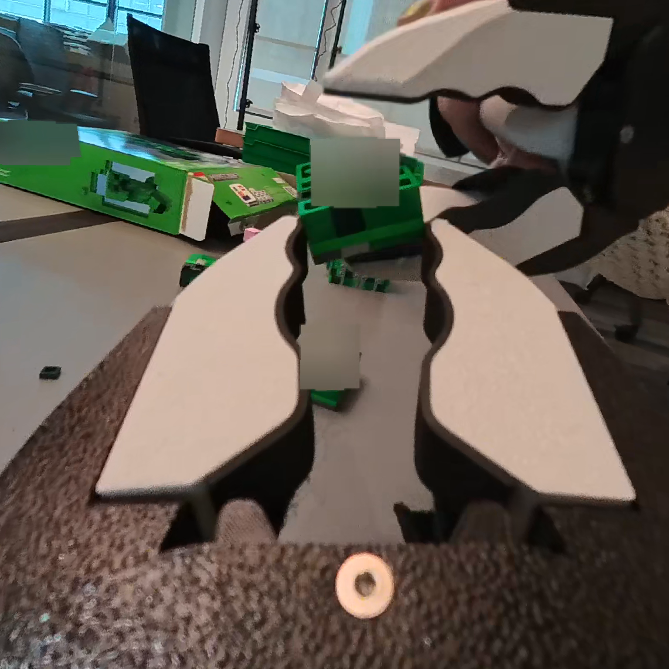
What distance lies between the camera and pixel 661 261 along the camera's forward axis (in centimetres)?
29.7

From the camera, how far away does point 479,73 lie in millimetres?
122

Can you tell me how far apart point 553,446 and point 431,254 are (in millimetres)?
56

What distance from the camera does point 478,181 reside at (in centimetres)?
16.7

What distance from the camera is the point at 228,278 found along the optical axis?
0.102m

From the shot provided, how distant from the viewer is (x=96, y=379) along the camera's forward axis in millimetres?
82

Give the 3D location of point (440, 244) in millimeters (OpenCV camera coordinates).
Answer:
(26, -22, 111)

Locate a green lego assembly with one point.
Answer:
(363, 218)

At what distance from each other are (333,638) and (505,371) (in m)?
0.047

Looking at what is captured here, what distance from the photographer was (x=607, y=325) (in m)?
2.896

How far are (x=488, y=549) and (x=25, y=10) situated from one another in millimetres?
6223

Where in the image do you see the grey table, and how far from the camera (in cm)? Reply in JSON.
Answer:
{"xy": [10, 334], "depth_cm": 29.1}

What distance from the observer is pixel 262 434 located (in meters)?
0.073

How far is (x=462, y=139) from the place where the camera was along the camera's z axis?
0.647ft

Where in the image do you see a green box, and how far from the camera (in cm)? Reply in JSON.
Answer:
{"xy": [114, 182], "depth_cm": 52.5}

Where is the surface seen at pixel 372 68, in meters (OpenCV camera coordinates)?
(0.010, -0.072, 0.117)

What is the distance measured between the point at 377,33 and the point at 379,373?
4479 mm
